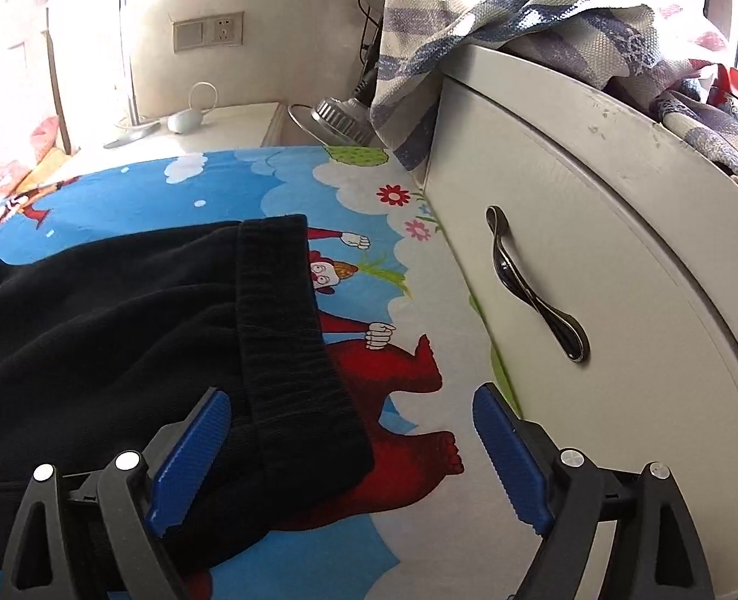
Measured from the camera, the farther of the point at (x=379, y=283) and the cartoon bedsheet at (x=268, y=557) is the point at (x=379, y=283).
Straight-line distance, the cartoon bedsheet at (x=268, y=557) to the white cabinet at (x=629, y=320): 20cm.
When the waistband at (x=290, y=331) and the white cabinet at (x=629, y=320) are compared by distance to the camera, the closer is the white cabinet.
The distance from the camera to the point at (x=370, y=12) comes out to 52cm.
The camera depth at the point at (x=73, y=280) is 19cm.
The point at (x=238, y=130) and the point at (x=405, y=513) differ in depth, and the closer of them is the point at (x=405, y=513).
